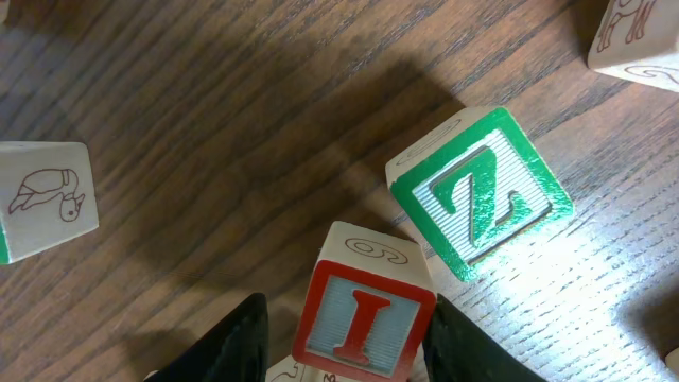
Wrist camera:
what depth is the wooden block at (480, 194) at
(Unit: meters) Just the number.
0.075
How much should the hand move in the plane at right angles to the fingers to point right at the red letter in meters? Just the number. Use signs: + is right and down.
(0.008, -0.013)
alignment move for the wooden block at (480, 194) in meters? Just the number. Positive means right and down.
(0.031, -0.039)
Please tell me the depth of the red letter as seen from the camera. (Unit: meters) Just the number.
0.082
